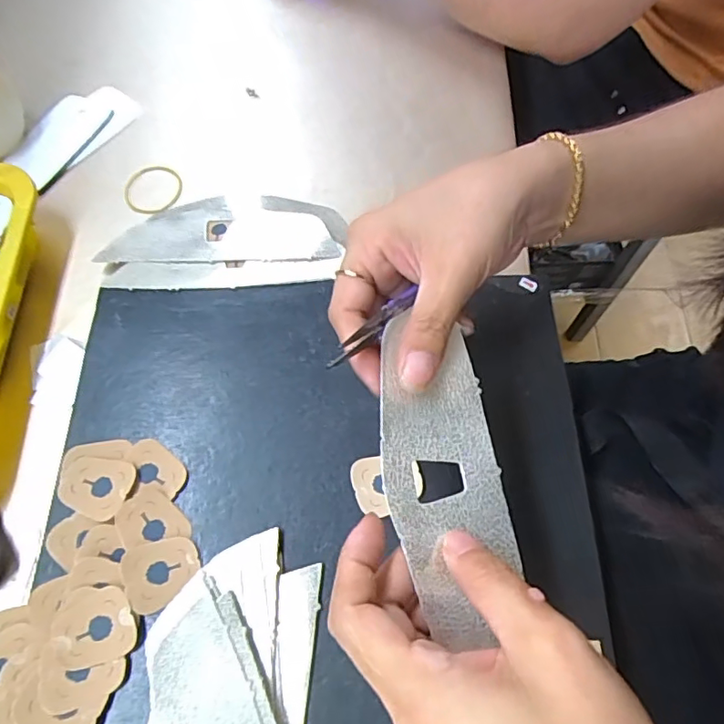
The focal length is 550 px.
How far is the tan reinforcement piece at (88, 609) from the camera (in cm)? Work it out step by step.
Opposite edges: (50, 628), (137, 628)
Physical size ~ 4.4 cm
Size in pixels = 137 - 50 = 87 px
Distance from the camera = focal length * physical size / size in pixels = 550 * 4.4 / 87 = 27.8 cm
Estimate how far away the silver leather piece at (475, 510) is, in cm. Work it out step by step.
Opposite edges: (402, 312), (484, 648)
Physical size ~ 14.8 cm
Size in pixels = sqrt((484 - 402)**2 + (648 - 312)**2) = 346 px
Distance from the camera = focal length * physical size / size in pixels = 550 * 14.8 / 346 = 23.5 cm
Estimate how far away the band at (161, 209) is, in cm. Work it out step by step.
Opposite edges: (123, 189), (183, 189)
Physical size ~ 4.7 cm
Size in pixels = 183 - 123 = 60 px
Distance from the camera = focal length * physical size / size in pixels = 550 * 4.7 / 60 = 43.1 cm
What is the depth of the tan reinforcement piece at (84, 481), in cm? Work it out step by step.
Opposite edges: (57, 489), (132, 489)
Physical size ~ 4.2 cm
Size in pixels = 132 - 57 = 75 px
Distance from the camera = focal length * physical size / size in pixels = 550 * 4.2 / 75 = 30.8 cm
